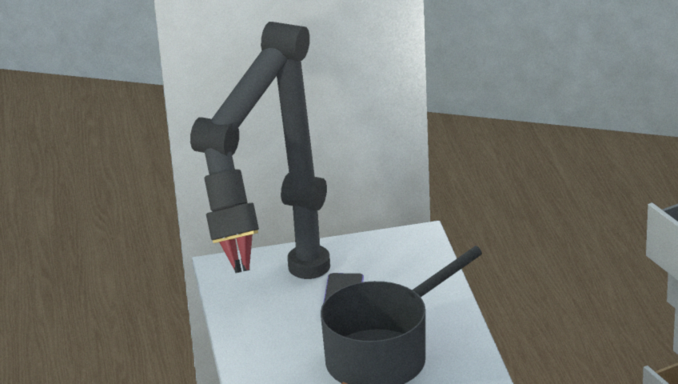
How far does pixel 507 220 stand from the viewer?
5.803m

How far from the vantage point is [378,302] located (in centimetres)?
373.6

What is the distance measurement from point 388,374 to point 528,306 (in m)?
1.877

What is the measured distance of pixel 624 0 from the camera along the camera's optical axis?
5.979m

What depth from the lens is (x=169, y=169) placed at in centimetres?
616.5

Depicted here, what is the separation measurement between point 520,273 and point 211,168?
2072mm

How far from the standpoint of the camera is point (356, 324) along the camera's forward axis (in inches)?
147.83

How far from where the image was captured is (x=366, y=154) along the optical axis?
415.1 centimetres

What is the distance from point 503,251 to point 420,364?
2.048 m

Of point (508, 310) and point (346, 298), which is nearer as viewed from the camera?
point (346, 298)

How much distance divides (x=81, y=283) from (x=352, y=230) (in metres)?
1.602

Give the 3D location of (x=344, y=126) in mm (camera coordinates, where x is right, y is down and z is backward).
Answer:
(13, -140, -4106)

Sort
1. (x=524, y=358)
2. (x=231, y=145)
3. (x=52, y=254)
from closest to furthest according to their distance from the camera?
(x=231, y=145) → (x=524, y=358) → (x=52, y=254)

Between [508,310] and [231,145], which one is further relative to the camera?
[508,310]

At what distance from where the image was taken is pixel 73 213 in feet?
19.573

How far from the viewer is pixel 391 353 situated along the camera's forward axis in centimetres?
356.7

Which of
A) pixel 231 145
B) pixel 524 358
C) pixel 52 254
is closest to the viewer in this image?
pixel 231 145

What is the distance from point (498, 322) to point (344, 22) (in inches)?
63.46

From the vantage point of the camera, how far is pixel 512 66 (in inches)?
244.75

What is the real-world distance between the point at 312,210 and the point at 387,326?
0.962ft

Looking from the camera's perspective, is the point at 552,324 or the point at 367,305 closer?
the point at 367,305

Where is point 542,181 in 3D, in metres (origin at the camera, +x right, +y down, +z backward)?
(0.637, -0.034, -5.986)

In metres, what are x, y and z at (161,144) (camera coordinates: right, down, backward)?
(-0.584, -0.157, -6.305)
